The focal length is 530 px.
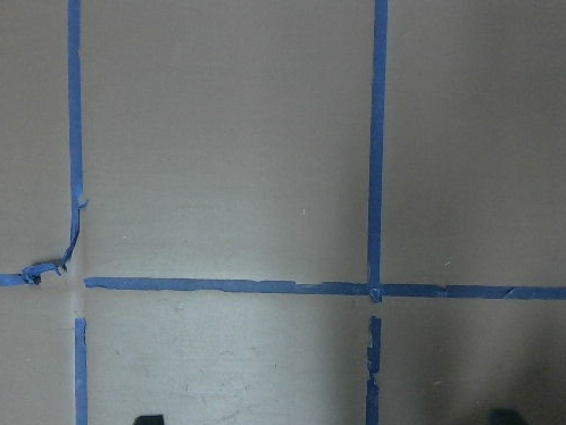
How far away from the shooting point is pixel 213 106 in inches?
16.51

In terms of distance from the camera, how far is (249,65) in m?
0.417

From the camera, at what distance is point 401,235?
0.413 metres

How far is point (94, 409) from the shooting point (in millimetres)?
431

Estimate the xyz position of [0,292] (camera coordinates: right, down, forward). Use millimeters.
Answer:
(-234, 66, 433)

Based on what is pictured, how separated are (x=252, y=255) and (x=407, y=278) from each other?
0.124 meters

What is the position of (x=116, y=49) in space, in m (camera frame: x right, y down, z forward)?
(-0.131, -0.128, 0.422)

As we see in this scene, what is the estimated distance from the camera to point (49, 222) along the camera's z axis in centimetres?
42.9

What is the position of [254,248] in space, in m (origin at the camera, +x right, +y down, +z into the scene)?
(-0.023, 0.029, 0.420)

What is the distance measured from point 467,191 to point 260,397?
0.761ft

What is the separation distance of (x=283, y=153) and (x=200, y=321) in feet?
0.493

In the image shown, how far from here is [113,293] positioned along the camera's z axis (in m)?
0.428

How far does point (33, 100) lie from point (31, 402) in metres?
0.250

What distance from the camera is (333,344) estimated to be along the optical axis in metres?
0.418

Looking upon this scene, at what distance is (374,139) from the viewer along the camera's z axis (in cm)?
41.3

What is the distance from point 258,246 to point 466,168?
0.172m

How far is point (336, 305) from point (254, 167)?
0.128 metres

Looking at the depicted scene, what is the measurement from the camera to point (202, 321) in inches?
16.69
